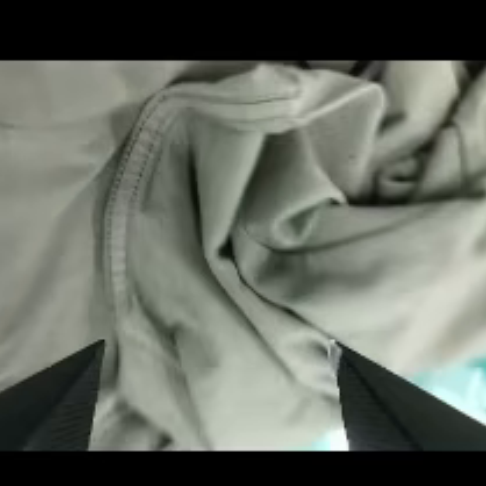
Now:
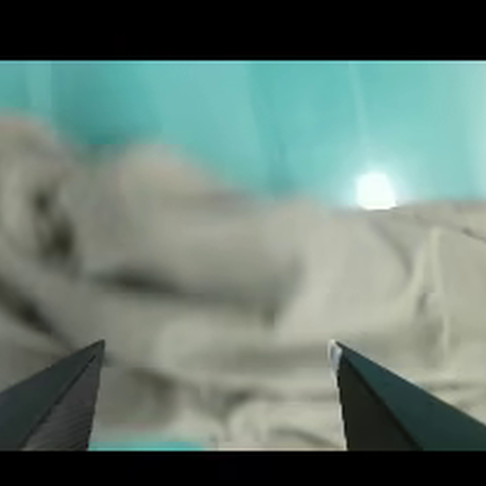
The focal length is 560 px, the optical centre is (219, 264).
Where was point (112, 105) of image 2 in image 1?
out of view
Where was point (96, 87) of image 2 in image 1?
out of view
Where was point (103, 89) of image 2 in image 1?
out of view
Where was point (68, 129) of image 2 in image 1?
out of view
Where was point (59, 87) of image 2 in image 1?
out of view
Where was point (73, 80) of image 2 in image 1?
out of view
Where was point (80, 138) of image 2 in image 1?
out of view
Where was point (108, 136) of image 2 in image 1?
out of view
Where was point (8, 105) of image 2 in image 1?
out of view
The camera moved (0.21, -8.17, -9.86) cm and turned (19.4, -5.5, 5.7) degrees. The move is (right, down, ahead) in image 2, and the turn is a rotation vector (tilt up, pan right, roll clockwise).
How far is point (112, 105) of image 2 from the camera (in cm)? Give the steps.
Match in image 1: out of view, so can't triangulate
Depth ≈ 31.7 cm
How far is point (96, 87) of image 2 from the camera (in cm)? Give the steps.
Match in image 1: out of view, so can't triangulate
Depth ≈ 31.4 cm
